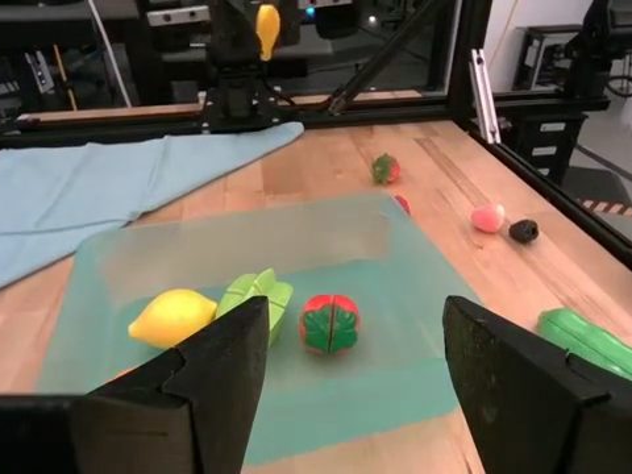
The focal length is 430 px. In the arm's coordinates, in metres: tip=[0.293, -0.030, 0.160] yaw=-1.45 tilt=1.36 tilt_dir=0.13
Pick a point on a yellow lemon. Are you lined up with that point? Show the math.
Yellow lemon: at (179, 311)
Where the gripper would land, going straight down: below the image
Gap right in the image ≈ -0.112 m
Gap up in the image ≈ 0.143 m
Image right, in the arm's axes = (cos(yaw), sin(yaw)) = (cos(-1.45), sin(-1.45)) = (0.121, -0.993)
Image up, in the arm's axes = (-sin(yaw), cos(yaw)) = (0.993, 0.121)
Move = gap right * image right + gap up * image up = -0.112 * (0.121, -0.993) + 0.143 * (0.993, 0.121) = (0.128, 0.129) m
New position = tip + move = (0.293, -0.030) + (0.128, 0.129) = (0.421, 0.099) m
Length of the move = sqrt(0.128^2 + 0.129^2) = 0.182 m
Lined up (within 0.02 m)? 0.182 >= 0.02, so no
